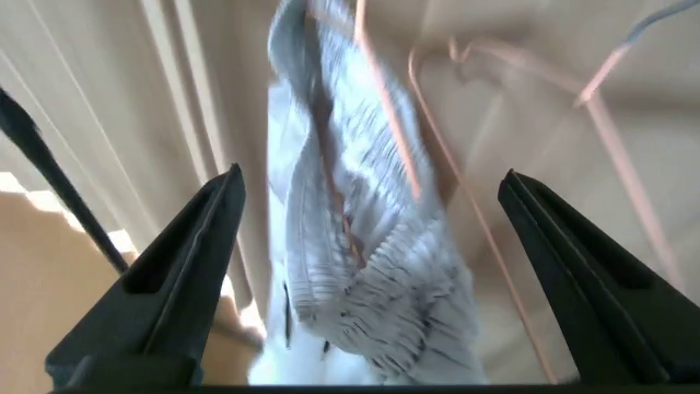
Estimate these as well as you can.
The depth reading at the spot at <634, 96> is 0.357 meters.
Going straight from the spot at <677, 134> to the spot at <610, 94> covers 0.084 meters.
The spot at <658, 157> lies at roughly 0.390 meters from the camera.
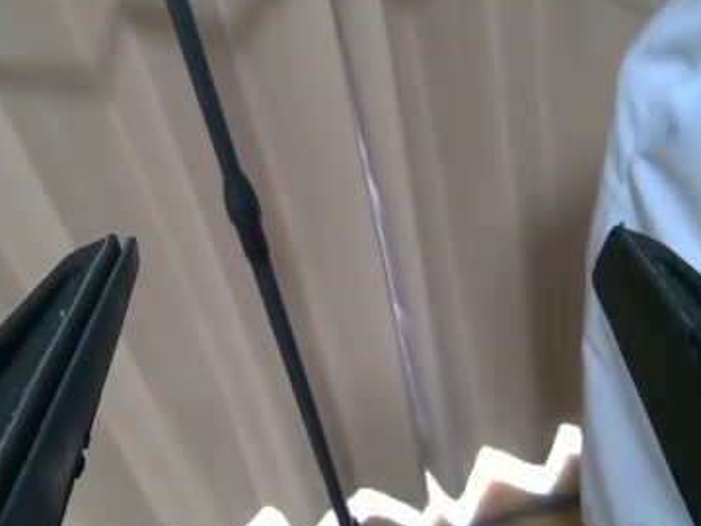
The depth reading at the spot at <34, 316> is 0.126 meters.
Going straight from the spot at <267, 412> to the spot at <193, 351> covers 0.161 meters.
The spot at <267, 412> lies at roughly 1.040 meters from the camera.
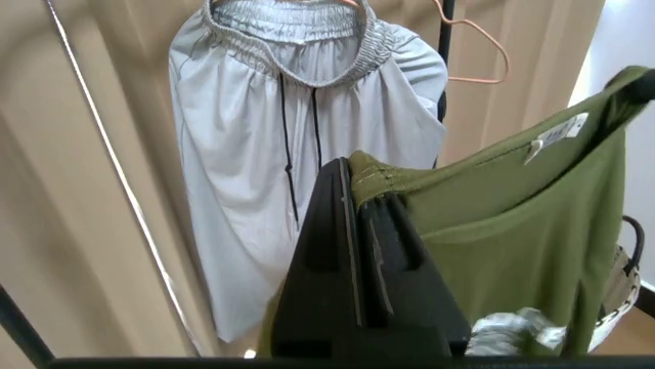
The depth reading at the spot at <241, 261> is 0.740 meters.
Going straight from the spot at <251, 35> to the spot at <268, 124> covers 0.125 meters.
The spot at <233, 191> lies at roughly 0.595 meters from the camera.
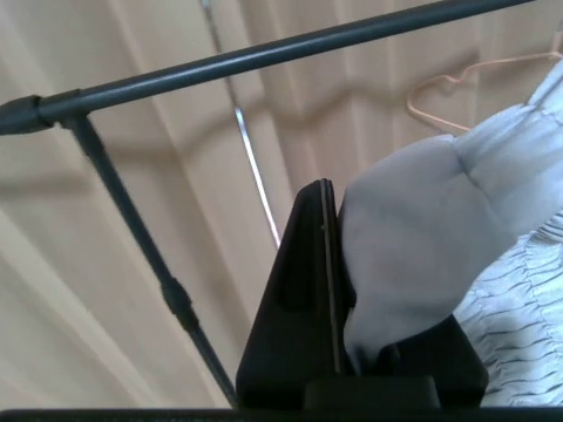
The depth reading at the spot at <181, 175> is 0.702 meters.
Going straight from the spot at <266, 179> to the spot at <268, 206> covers 0.057 meters.
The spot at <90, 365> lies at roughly 0.968 meters from the camera.
